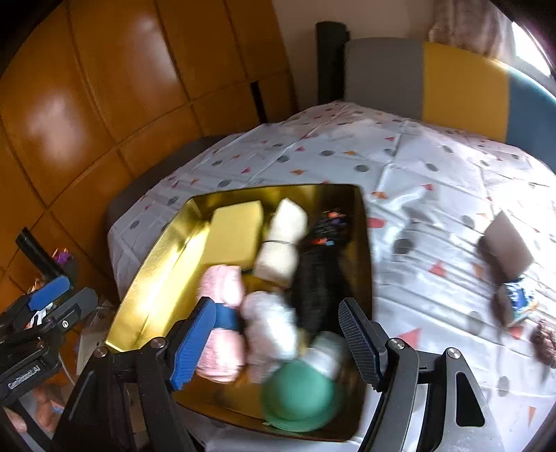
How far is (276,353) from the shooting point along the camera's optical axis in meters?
0.159

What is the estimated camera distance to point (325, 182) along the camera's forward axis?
1.168 feet

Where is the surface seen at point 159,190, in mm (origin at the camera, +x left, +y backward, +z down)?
(322, -515, -144)

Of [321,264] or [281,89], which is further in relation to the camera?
[281,89]

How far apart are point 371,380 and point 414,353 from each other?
19 mm

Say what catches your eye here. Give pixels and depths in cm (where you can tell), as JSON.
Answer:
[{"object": "black hairpiece", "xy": [320, 275], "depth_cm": 18.7}, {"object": "dark pink scrunchie", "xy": [546, 341]}, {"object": "grey-white block", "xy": [504, 243]}, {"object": "pink towel roll", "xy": [222, 289], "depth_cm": 20.9}, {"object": "cream rolled cloth", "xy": [281, 243], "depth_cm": 23.4}, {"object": "striped headboard", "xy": [462, 87]}]

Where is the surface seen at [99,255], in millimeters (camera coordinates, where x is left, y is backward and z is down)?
(759, -685, 52)

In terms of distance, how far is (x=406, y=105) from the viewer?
606 millimetres

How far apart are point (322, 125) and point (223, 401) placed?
66.7 centimetres

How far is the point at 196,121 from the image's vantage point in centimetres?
83.1

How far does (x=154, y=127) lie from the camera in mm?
693

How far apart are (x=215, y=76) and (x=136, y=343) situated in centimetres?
109.5

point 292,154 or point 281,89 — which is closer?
point 292,154

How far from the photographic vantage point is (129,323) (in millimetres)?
212

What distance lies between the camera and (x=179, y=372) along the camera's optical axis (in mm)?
61

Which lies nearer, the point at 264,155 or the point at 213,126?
the point at 264,155

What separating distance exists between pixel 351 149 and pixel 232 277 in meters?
0.379

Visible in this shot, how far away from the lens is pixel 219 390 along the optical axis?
6.68 inches
